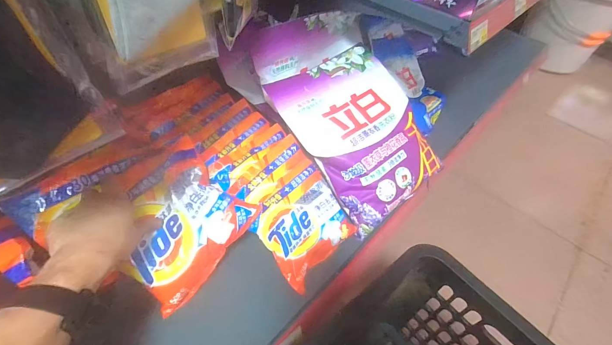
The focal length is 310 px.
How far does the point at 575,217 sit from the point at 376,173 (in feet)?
2.544

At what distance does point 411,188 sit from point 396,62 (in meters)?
0.329

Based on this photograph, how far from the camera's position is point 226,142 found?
532mm

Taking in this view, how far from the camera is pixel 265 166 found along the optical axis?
51.2cm

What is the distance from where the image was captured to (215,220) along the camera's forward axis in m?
0.447

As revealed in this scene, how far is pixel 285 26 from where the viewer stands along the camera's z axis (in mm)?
533

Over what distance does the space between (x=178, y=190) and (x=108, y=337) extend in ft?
0.657

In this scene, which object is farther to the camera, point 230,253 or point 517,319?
point 230,253

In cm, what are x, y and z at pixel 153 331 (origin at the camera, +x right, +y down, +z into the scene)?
(-20.8, 21.7, 43.3)

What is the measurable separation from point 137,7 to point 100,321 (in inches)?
14.55

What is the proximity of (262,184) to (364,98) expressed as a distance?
25.1cm

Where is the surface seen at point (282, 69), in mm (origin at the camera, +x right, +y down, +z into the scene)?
(-41, -185, 569)

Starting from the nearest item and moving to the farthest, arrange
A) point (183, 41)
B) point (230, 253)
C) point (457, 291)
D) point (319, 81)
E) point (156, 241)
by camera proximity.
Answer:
point (183, 41), point (457, 291), point (156, 241), point (230, 253), point (319, 81)

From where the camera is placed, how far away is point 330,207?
0.501 meters

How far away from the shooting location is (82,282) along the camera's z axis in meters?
0.279

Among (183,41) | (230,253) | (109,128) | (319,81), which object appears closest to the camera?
(109,128)

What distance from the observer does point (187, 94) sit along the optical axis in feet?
1.863

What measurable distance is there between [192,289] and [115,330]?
0.329ft

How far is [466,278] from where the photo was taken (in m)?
0.369

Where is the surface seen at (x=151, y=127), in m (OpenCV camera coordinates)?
(-0.244, -0.071, 0.506)

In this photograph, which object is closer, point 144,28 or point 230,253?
point 144,28

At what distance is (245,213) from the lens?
46.9cm

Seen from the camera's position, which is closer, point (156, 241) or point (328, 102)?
point (156, 241)
